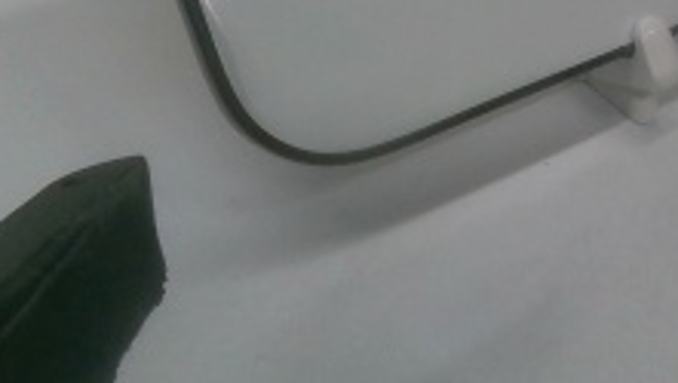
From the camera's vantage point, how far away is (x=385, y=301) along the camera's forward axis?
0.18 metres

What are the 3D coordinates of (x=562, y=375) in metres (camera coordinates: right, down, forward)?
(0.055, 0.045, 0.162)

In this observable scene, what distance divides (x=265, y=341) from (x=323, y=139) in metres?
0.05

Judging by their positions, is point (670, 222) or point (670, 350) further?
point (670, 222)

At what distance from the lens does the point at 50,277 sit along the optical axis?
0.07 meters

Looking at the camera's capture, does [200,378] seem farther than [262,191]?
No

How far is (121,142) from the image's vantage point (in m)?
0.21

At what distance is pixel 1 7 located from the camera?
261mm

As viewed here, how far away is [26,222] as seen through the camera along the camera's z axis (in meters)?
0.08

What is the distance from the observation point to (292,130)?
0.543 feet

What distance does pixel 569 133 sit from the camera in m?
0.21

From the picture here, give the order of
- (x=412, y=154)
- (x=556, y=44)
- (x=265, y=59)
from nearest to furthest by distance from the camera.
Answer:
(x=265, y=59) → (x=556, y=44) → (x=412, y=154)

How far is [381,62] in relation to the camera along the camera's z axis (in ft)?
0.56

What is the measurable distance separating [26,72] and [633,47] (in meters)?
0.20

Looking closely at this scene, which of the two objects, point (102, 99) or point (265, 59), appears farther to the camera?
point (102, 99)

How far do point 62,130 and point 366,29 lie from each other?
0.11 m

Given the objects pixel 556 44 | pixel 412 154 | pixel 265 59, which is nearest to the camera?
pixel 265 59

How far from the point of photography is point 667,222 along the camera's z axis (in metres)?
0.19

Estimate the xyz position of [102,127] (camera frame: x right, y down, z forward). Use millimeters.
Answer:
(-76, -21, 220)

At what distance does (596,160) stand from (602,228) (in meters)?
0.03

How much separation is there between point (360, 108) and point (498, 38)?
46mm

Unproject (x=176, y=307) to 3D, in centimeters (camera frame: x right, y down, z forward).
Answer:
(-4.1, 3.0, 17.7)
